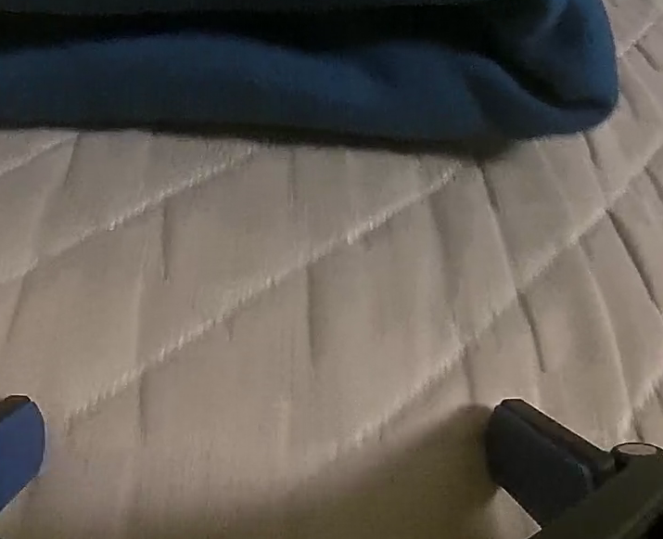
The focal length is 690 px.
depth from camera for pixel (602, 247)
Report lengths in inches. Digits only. 7.3
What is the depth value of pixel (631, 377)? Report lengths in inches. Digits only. 6.1
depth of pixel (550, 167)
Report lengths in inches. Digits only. 8.1
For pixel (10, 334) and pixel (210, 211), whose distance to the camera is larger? pixel (210, 211)
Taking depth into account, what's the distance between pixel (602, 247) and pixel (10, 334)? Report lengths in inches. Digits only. 6.2
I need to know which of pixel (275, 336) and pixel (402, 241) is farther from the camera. pixel (402, 241)
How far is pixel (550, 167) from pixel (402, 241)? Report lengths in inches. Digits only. 2.4
